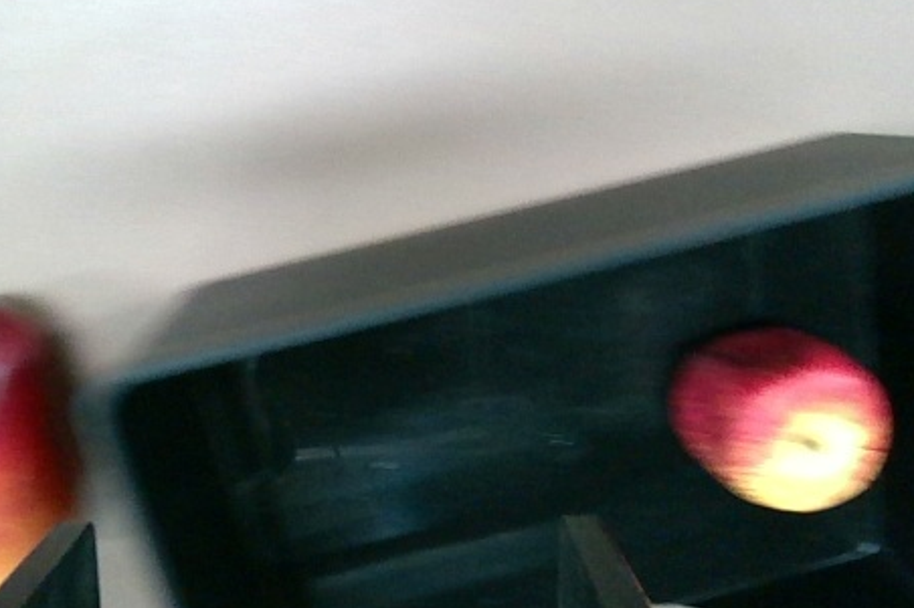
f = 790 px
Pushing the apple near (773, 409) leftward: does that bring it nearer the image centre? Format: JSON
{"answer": "yes"}
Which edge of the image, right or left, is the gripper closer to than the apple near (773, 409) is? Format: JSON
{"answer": "left"}
